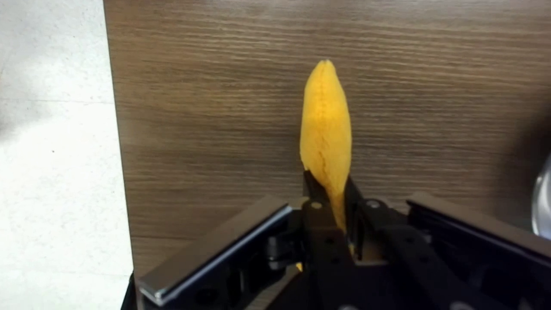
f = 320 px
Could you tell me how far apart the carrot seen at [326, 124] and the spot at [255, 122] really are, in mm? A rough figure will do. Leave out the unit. 66
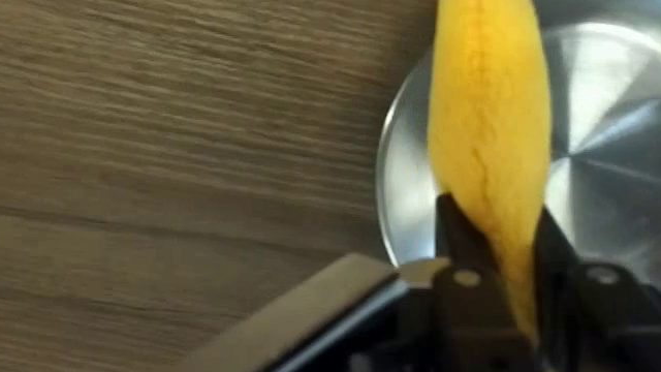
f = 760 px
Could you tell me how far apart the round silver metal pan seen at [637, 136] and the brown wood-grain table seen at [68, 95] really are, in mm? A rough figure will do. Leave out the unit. 190
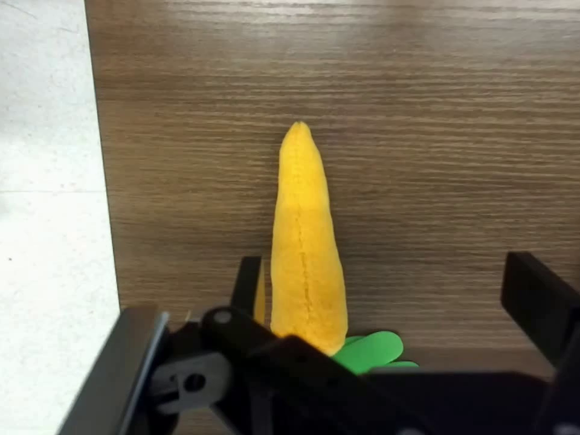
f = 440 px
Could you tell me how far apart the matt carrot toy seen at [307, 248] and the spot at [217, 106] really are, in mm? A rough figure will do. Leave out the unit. 90
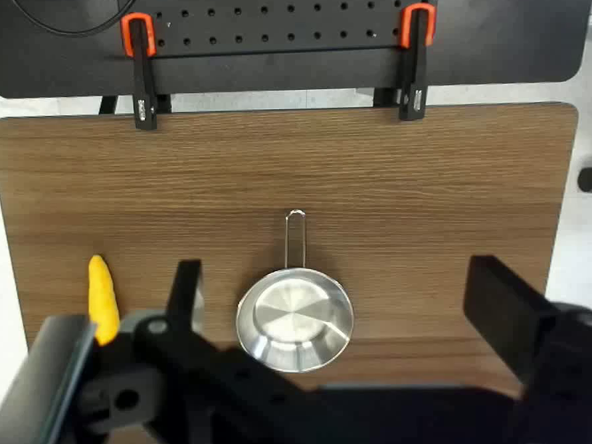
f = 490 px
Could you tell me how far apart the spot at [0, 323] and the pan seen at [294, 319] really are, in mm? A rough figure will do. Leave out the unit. 1165
